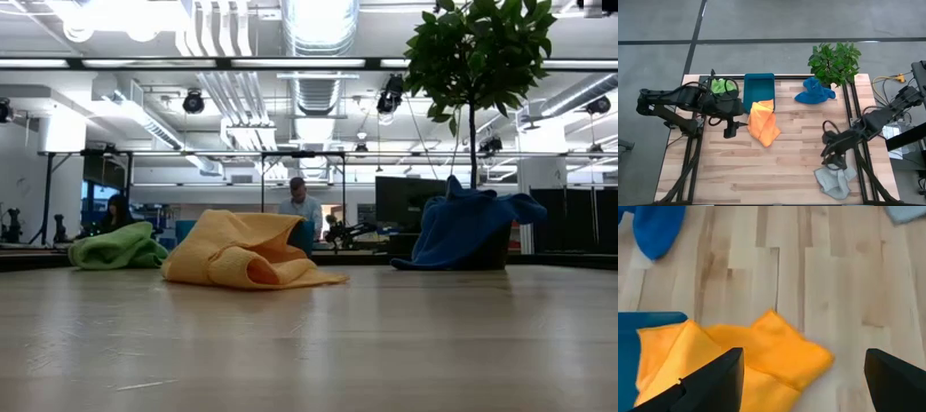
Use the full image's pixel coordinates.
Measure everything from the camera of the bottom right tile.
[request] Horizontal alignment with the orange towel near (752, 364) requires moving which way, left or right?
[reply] Left
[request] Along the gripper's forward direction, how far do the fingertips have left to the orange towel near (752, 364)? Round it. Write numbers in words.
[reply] Twenty-five centimetres
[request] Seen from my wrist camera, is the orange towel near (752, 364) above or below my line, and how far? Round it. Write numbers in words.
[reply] Fifteen centimetres down
